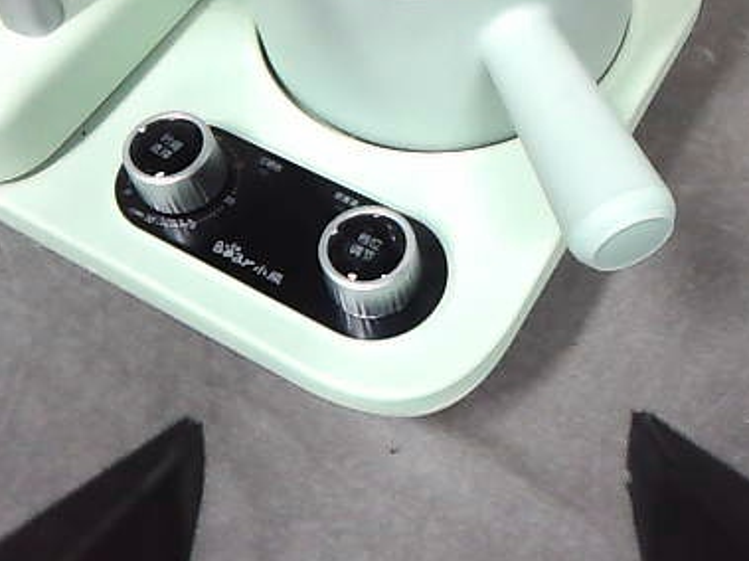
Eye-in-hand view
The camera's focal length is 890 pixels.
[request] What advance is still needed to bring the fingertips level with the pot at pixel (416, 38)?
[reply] 18.1cm
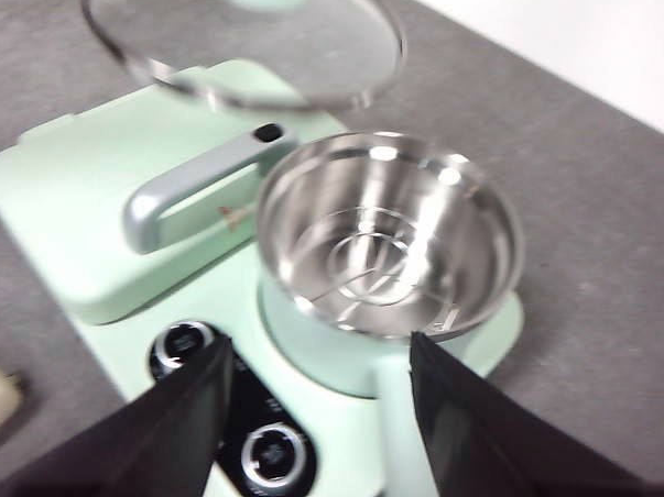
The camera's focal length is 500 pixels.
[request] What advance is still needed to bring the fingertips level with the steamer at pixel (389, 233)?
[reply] 22.7cm
